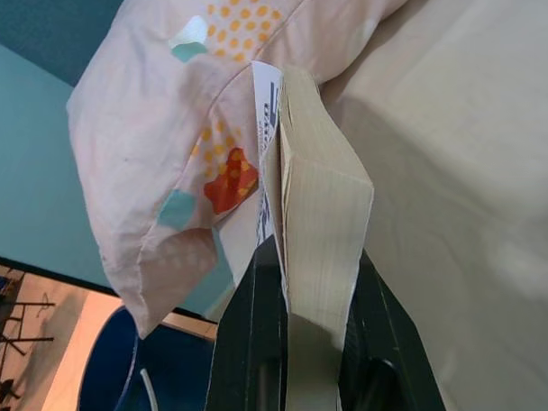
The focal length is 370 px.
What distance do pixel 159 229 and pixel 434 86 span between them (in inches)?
9.09

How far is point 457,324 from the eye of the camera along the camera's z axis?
0.17 m

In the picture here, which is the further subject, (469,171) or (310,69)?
(310,69)

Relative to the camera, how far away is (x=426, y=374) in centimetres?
6.3

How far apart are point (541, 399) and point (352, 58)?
246 millimetres

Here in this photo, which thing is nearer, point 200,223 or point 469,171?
point 469,171

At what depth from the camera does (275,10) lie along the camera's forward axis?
25.2cm

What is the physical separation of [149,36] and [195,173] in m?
0.11

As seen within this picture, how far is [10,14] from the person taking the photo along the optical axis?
0.48m

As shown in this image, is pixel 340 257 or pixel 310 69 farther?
pixel 310 69

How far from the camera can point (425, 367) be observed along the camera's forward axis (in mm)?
64

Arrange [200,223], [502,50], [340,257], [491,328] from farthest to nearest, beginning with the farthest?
[200,223] → [502,50] → [491,328] → [340,257]

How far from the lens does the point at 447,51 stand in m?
0.25

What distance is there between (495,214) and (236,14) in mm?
207

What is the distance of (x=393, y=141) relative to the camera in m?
0.25

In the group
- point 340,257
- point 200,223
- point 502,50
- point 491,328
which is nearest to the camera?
point 340,257

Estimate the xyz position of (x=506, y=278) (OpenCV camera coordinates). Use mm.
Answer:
(104, 32, 164)

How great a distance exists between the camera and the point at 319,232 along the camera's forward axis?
0.217 ft

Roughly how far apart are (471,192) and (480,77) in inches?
3.19

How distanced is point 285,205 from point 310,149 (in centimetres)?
1.2

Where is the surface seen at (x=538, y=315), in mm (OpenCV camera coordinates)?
(107, 44, 150)

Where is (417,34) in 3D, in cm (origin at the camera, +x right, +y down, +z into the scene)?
(11.0, -13.1, 27.7)

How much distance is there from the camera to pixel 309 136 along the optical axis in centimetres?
7.6
